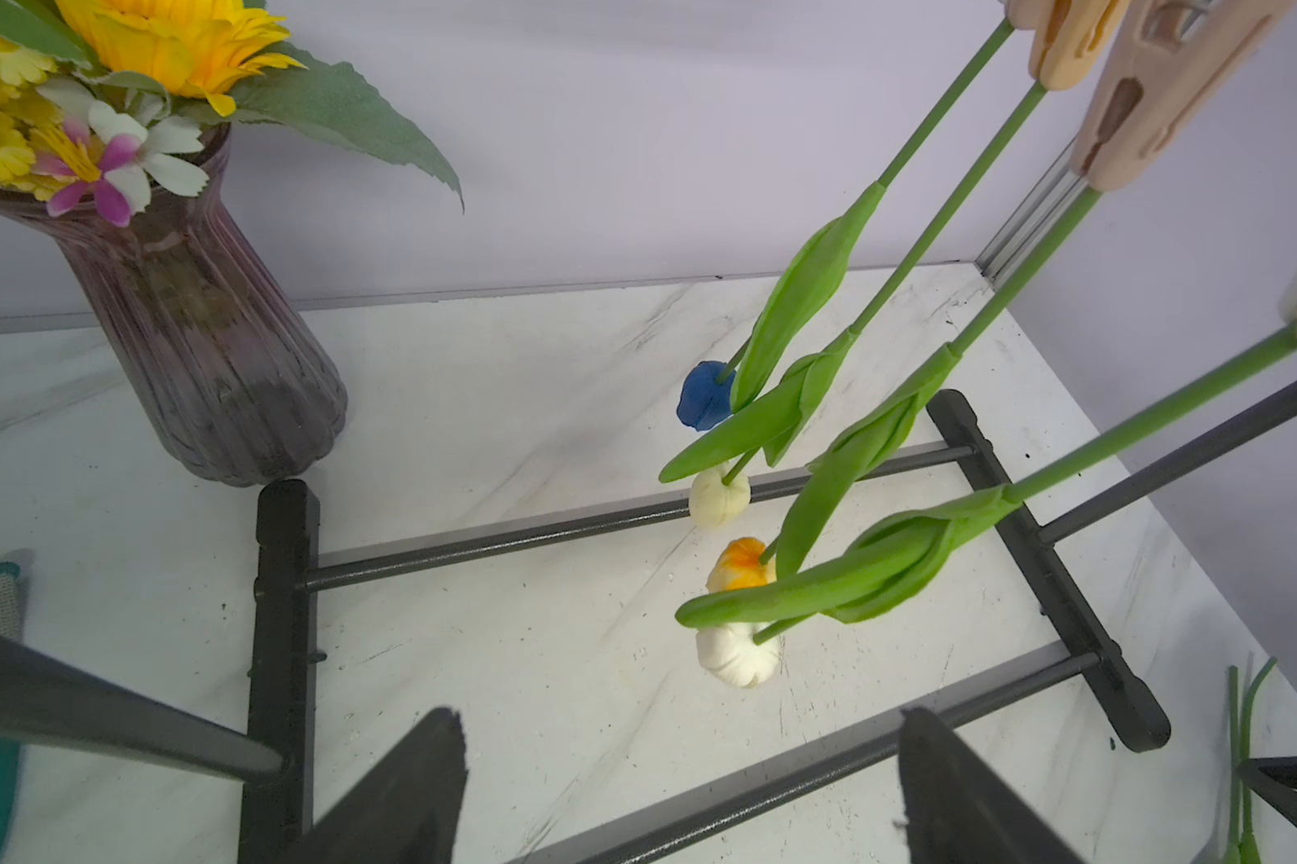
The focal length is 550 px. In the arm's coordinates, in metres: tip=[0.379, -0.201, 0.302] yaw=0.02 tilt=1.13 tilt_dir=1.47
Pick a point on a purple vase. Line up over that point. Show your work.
Purple vase: pixel (230, 368)
Going straight down, the gripper lands at: (563, 830)
Offset right in the picture ≈ -0.215 m
Offset up in the picture ≈ 0.190 m
Picture right, in the arm's axes = (cos(yaw), sin(yaw)) = (cos(0.02), sin(0.02)) = (1.000, 0.020)
Picture up, in the arm's axes = (-sin(yaw), cos(yaw)) = (-0.020, 1.000)
Move = offset right · picture right + offset up · picture up = -0.215 · (1.000, 0.020) + 0.190 · (-0.020, 1.000) = (-0.219, 0.186) m
New position = tip + move = (0.379, -0.201) + (-0.219, 0.186) = (0.160, -0.015) m
Distance to move = √((-0.219)² + 0.186²) = 0.287 m
Lined up to begin with (within 0.02 m)? 0.287 ≥ 0.02, so no
